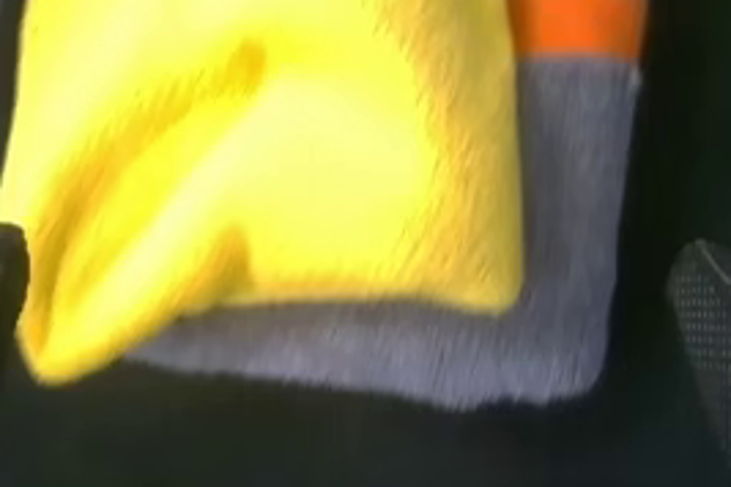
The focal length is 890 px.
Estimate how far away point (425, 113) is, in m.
0.176
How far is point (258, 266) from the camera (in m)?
0.202
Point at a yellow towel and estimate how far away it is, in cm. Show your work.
Position in the image: (264, 143)
Opposite edges: (17, 97), (511, 62)
Apparent span = √((511 − 17)² + (97 − 62)²) = 495 px
True span ≈ 11.6 cm
Distance = focal length × true span / apparent span = 890 × 11.6 / 495 = 20.9 cm
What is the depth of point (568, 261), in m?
0.201
